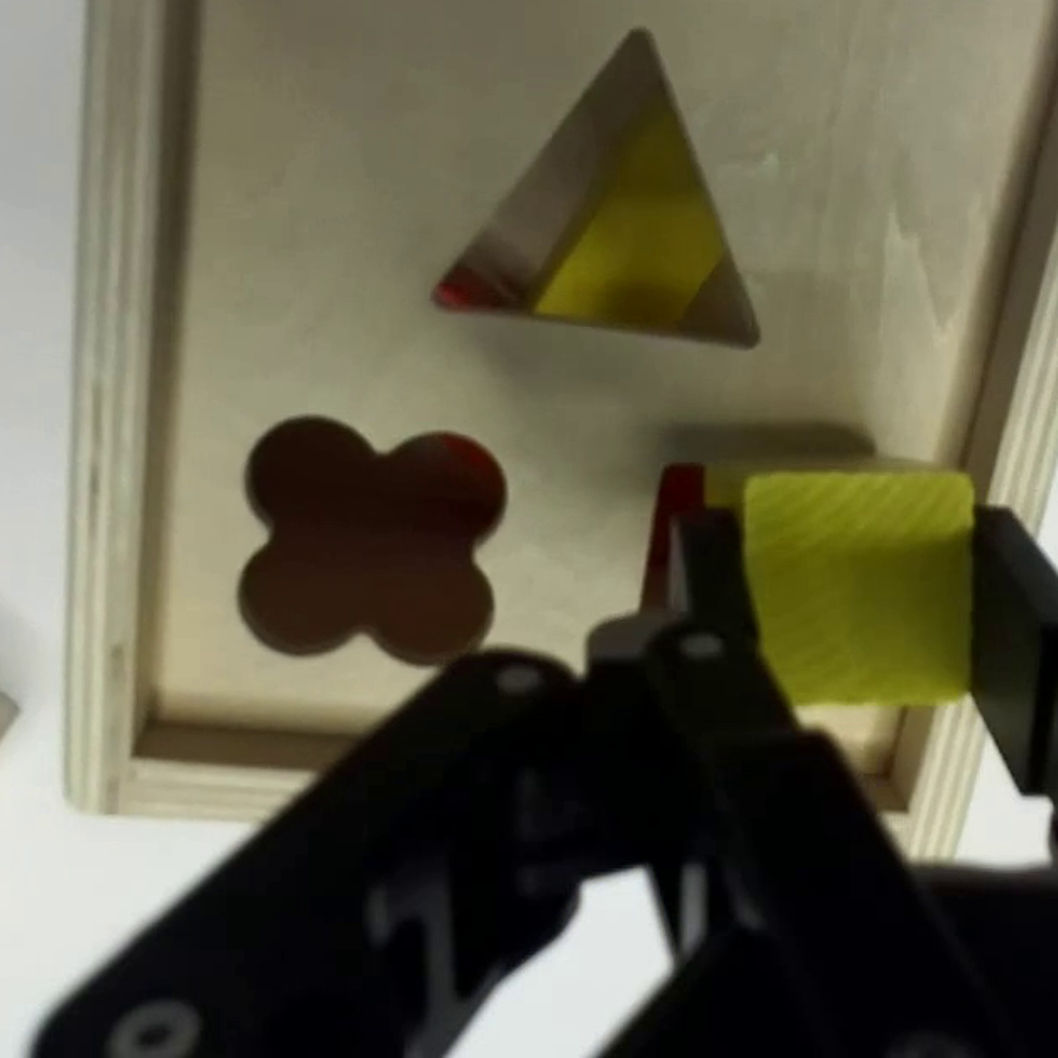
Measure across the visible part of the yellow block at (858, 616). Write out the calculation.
Real size ~ 3.0 cm
Edge pixels: (858, 473), (858, 703)
Size in the image = 703 - 473 = 230 px
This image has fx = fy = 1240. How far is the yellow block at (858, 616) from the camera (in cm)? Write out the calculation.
Depth = focal length * real size / size in the image = 1240 * 3.0 / 230 = 16.2 cm
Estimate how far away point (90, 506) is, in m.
0.17
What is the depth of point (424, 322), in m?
0.18
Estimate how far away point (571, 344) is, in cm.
18.3
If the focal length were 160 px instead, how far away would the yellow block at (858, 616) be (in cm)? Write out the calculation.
Depth = focal length * real size / size in the image = 160 * 3.0 / 230 = 2.1 cm
